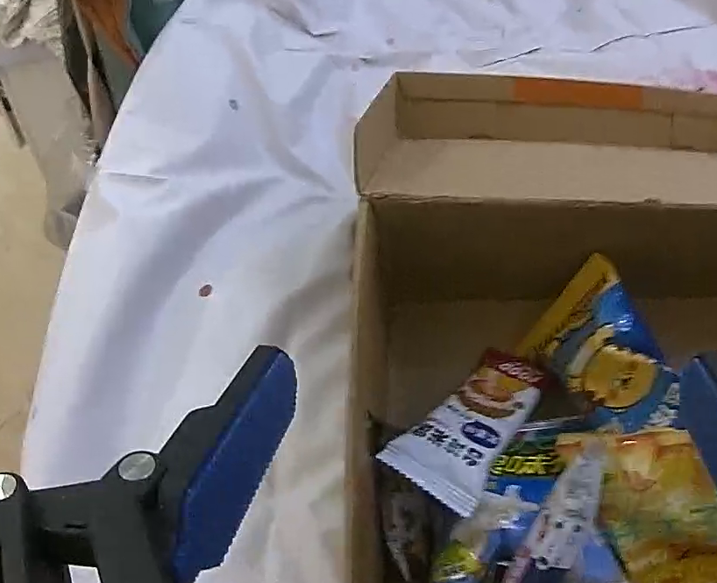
(1) Between the point at (598, 350) and the white sheet at (221, 174), what's closest to the camera? Return JSON.
Solution: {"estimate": "point at (598, 350)"}
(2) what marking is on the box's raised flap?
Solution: an orange stripe
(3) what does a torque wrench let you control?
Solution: how tight a bolt gets
(4) Estimate how far point (47, 15) lies from point (337, 210) in the physical scene. In cm, please. Roughly is fine. Return JSON.
Solution: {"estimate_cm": 55}
(5) From the camera's point of view, is the open cardboard box at (624, 227) or point (64, 184) farther away? Return JSON.
Solution: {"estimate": "point (64, 184)"}
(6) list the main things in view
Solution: cardboard box, snack packets, white cloth, gripper jaws
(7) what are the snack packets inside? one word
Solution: box
